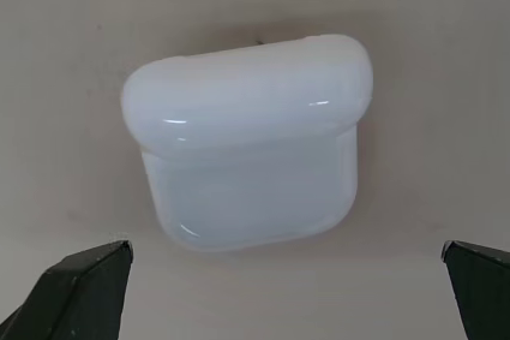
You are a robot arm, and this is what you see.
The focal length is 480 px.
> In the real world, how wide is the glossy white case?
Approximately 4.7 cm.
